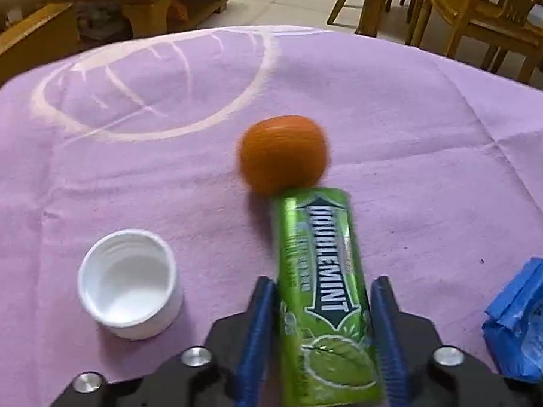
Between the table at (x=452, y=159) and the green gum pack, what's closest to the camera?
the green gum pack
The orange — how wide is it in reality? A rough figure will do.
4 cm
